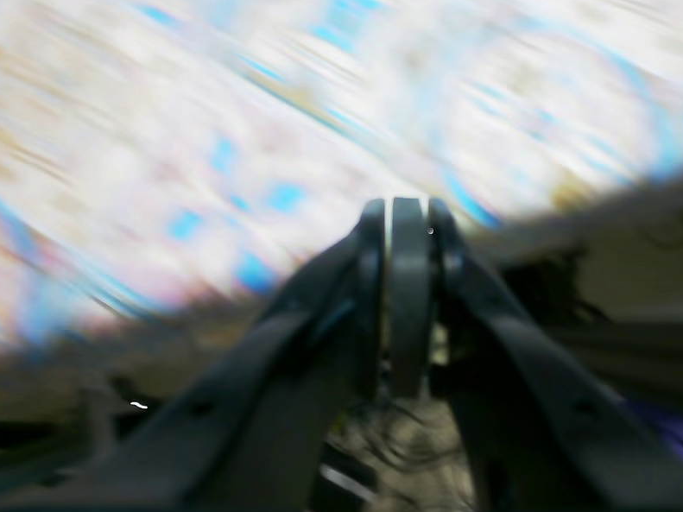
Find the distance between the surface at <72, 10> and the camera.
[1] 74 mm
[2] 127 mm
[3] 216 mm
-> 3
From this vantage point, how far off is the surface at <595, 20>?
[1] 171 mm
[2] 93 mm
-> 1
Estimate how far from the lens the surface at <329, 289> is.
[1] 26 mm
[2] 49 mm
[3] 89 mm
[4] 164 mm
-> 3
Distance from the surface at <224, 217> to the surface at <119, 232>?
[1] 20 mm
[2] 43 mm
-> 2
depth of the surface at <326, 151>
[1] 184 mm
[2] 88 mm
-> 1
